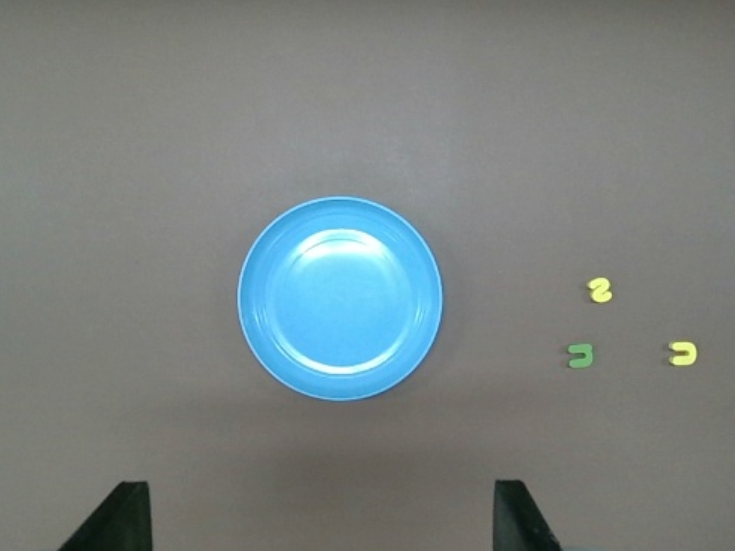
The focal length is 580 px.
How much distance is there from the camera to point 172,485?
0.59m

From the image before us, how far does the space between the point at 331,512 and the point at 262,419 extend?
11.8 cm

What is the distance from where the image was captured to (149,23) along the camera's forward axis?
58.2 centimetres

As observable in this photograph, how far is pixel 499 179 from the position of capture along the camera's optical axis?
585 millimetres

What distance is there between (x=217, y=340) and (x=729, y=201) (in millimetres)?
535

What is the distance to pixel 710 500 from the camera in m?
0.59

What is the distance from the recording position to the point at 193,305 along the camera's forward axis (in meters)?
0.59

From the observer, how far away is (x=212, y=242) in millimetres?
586

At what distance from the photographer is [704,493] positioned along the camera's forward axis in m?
0.59

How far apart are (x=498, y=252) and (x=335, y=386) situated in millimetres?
210

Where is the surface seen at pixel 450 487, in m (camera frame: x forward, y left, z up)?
(0.591, -0.084, -0.215)

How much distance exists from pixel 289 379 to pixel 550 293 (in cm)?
27.5

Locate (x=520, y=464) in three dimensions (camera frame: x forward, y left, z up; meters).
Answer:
(0.591, -0.155, -0.192)

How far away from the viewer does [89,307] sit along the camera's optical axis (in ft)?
1.93

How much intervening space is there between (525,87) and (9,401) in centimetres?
61.4

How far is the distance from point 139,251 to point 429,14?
1.240 ft

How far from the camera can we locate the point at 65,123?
22.98 inches

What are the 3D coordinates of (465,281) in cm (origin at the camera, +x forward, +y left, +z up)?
(58.7, -9.8, -0.6)
